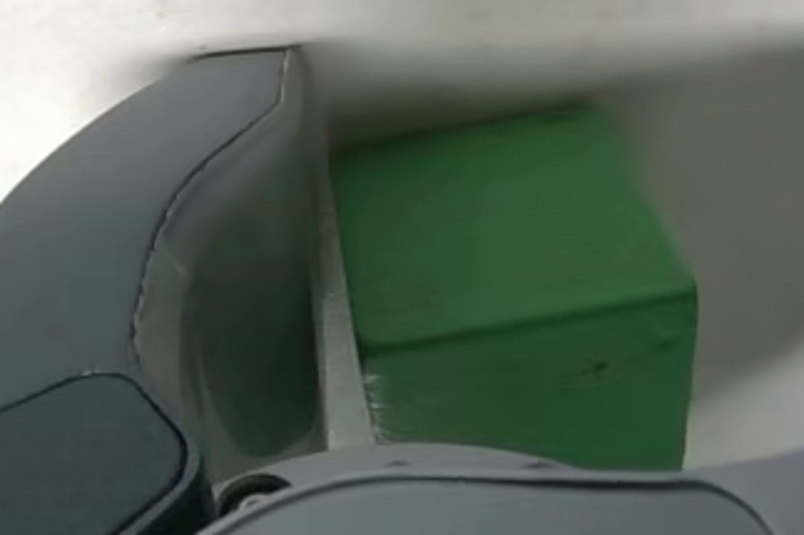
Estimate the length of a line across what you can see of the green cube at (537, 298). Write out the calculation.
True size ≈ 4.0 cm
Opposite edges: (355, 326), (690, 276)
Apparent size = √((690 - 355)² + (326 - 276)²) = 339 px
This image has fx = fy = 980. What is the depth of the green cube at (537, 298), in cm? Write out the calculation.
Distance from the camera = focal length × true size / apparent size = 980 × 4.0 / 339 = 11.6 cm
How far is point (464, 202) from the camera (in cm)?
13.0
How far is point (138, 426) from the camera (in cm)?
7.1
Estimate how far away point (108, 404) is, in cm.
7.3
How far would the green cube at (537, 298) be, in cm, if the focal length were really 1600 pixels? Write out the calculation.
Distance from the camera = focal length × true size / apparent size = 1600 × 4.0 / 339 = 18.9 cm
